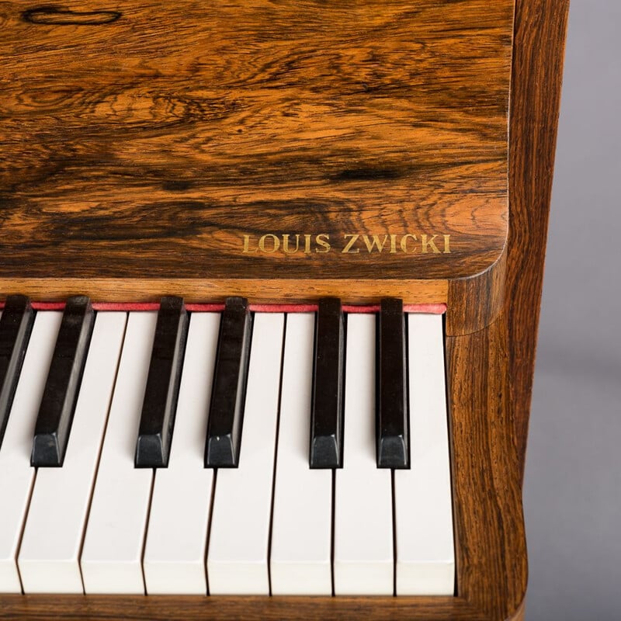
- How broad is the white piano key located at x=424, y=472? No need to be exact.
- 2 cm
